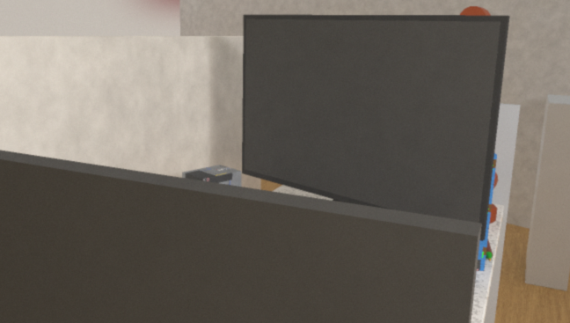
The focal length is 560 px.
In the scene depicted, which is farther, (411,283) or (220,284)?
(220,284)

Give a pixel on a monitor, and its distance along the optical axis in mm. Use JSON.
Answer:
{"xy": [376, 108], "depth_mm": 952}

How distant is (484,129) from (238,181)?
17.68 inches

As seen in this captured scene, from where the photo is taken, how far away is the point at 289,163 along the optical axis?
1111 millimetres

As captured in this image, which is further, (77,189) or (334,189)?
(334,189)

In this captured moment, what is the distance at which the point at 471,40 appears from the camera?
32.28 inches

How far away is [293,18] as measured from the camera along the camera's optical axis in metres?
1.048

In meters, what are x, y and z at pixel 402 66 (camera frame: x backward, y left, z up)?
(-0.904, -0.192, 0.155)

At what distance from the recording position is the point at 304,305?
11.85 inches

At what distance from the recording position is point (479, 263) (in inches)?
39.76

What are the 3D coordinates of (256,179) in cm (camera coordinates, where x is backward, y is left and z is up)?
(-167.3, 8.6, -5.6)

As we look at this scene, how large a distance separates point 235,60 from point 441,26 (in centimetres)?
72.4

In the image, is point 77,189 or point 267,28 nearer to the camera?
point 77,189

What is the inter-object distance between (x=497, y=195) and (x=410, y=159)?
597 mm

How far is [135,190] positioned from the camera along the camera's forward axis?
13.08 inches

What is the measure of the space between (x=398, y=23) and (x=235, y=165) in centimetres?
75.4

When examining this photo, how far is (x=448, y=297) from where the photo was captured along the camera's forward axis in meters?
0.267

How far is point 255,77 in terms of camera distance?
1.141 meters
